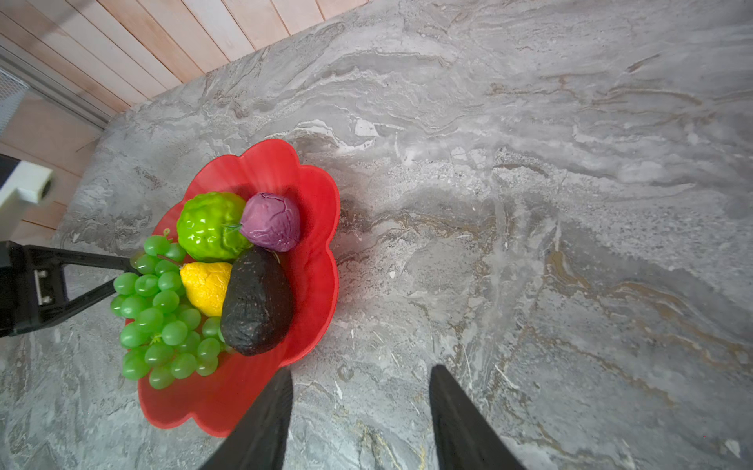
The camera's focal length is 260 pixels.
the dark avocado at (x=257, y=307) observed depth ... 21 cm
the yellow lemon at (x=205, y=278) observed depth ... 24 cm
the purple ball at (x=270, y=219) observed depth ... 24 cm
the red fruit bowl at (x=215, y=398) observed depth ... 21 cm
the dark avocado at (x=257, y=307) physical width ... 6 cm
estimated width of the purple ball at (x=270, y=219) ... 5 cm
